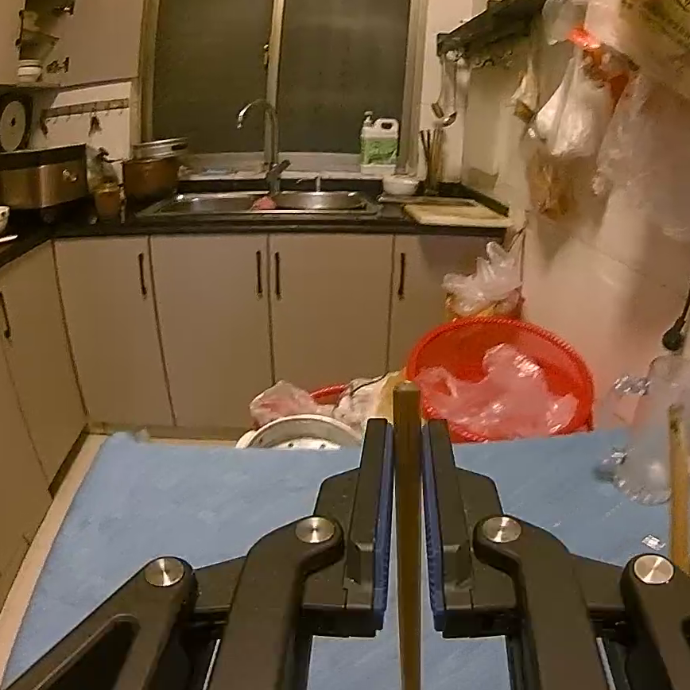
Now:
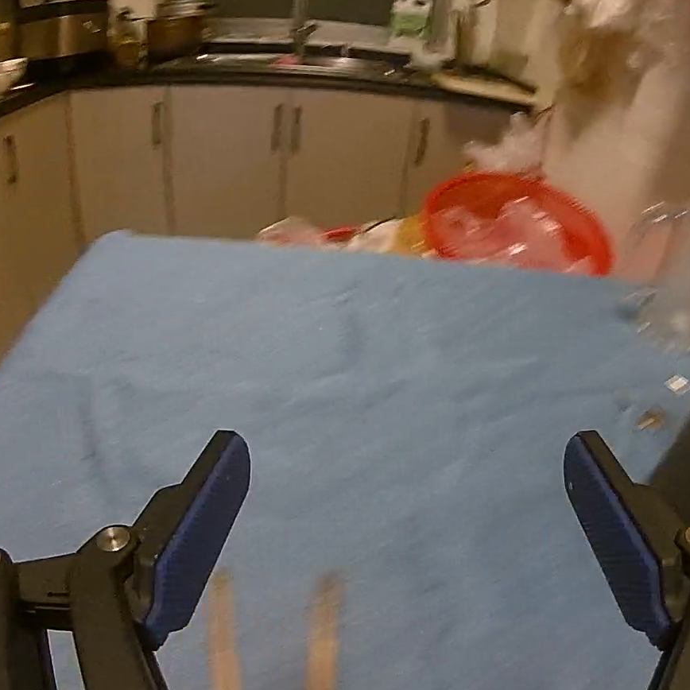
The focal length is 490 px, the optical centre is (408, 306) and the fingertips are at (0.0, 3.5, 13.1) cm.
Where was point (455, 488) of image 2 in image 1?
[452, 679]
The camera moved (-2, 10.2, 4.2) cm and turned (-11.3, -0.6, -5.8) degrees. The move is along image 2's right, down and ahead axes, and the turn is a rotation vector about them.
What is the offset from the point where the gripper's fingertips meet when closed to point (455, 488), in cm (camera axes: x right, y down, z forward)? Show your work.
Same point in image 1: (452, 679)
Lens distortion: too large to triangulate
Depth ≈ 28.0 cm
Right of the camera ≈ 2.8 cm
Down from the camera ≈ 11.0 cm
Offset = (right, down, depth) - fingertips = (2.8, 11.0, 28.0) - (0.0, 3.5, 13.1) = (2.8, 7.5, 14.9) cm
If I closed now, would that point be between the fingertips? no
